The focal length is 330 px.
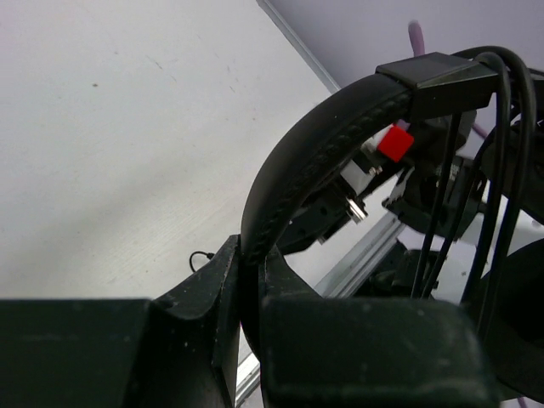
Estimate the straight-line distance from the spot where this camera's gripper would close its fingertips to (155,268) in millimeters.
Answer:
378

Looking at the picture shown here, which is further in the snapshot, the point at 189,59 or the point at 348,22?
the point at 348,22

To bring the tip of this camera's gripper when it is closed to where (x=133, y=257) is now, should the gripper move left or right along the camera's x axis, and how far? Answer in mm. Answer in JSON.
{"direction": "left", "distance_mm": 185}

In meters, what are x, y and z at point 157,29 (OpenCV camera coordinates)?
(-0.195, -0.321, 0.597)

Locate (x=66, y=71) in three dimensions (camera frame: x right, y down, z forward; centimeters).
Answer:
(-31.3, -21.3, 51.9)

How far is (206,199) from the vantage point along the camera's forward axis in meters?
0.542

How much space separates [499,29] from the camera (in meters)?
0.501

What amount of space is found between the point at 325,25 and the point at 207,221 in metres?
0.491

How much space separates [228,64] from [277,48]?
0.405ft

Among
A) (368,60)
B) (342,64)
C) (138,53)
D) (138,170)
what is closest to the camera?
(138,170)

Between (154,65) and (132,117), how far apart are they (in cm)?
11.0

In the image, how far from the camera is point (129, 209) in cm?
49.6

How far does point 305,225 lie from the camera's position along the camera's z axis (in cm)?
29.0

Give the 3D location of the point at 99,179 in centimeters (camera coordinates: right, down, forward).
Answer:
(-24.6, -4.1, 49.3)

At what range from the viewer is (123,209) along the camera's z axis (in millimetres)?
493

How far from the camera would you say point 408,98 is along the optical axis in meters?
0.090

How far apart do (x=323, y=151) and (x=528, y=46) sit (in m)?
0.588

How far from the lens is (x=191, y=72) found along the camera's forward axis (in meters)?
0.598

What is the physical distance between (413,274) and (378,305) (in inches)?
20.33

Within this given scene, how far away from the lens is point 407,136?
251 mm

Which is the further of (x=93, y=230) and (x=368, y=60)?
(x=368, y=60)

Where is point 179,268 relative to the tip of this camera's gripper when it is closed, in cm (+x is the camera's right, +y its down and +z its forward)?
(-12.3, 7.4, 34.9)

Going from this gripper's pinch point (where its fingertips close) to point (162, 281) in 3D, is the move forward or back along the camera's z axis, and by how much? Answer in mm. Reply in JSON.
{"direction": "forward", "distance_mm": 335}

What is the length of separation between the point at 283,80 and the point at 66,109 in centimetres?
39.0

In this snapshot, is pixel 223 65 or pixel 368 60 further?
pixel 368 60

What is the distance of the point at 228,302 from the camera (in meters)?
0.084

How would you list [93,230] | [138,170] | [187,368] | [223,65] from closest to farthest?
[187,368] → [93,230] → [138,170] → [223,65]
